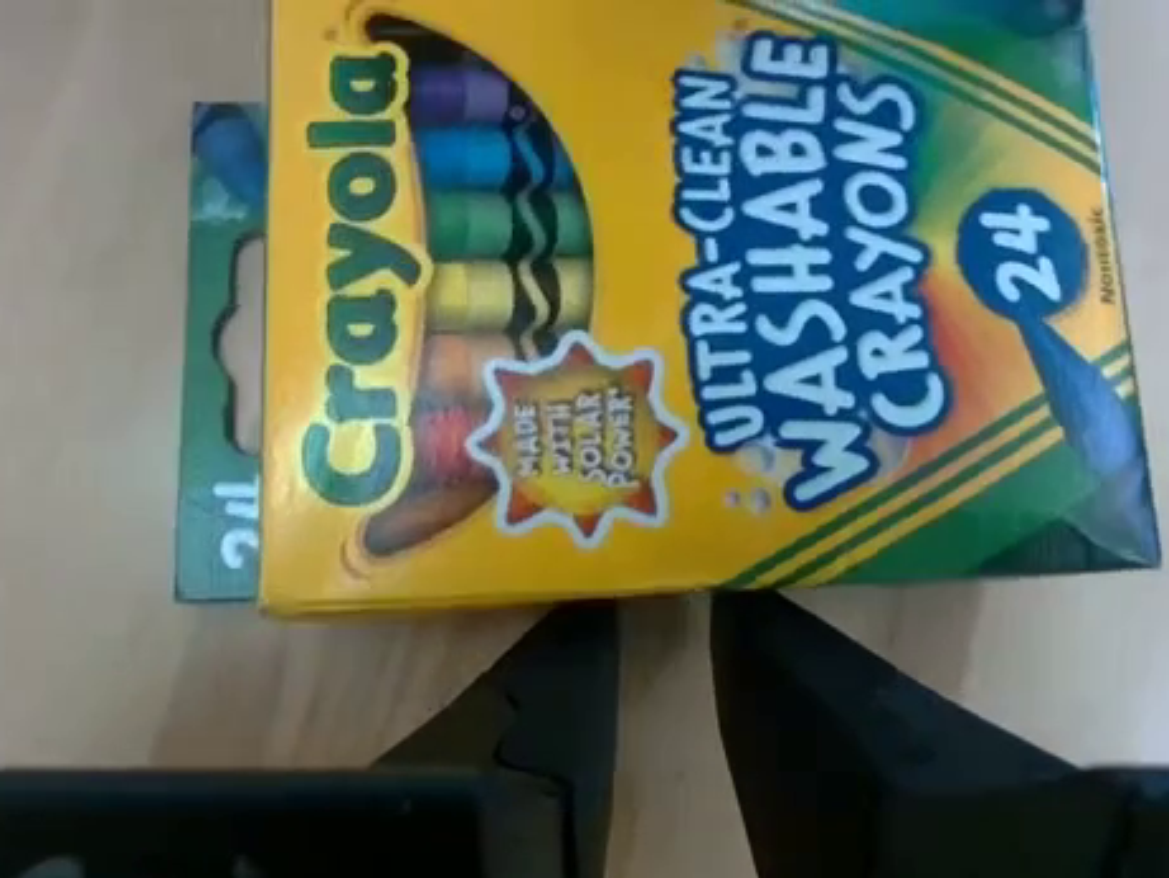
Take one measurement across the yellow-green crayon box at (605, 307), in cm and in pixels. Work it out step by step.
Physical size ≈ 8.2 cm
Edge pixels: (270, 307), (1124, 307)
Size in the image = 1124 - 270 = 854 px
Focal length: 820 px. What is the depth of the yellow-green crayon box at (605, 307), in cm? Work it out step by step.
Depth = focal length * physical size / size in the image = 820 * 8.2 / 854 = 7.9 cm
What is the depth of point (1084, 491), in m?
0.076
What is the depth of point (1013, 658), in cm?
10.7
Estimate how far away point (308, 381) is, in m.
0.071
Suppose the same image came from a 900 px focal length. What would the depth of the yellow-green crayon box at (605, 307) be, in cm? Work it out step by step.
Depth = focal length * physical size / size in the image = 900 * 8.2 / 854 = 8.6 cm
